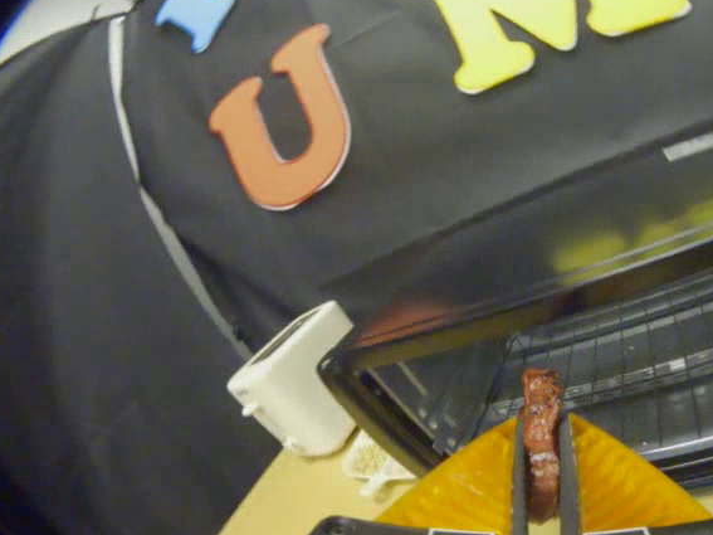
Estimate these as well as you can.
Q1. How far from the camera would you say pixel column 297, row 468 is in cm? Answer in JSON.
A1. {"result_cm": 57.3}

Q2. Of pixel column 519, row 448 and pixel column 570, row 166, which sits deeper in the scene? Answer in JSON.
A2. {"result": "pixel column 570, row 166"}

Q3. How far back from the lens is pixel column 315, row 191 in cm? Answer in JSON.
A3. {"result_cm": 71.6}

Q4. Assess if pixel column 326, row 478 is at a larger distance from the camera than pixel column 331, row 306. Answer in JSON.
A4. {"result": false}

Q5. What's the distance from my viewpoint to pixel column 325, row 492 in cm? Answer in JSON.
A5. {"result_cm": 46.5}

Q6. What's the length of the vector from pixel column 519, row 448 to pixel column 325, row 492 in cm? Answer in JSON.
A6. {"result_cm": 45.7}

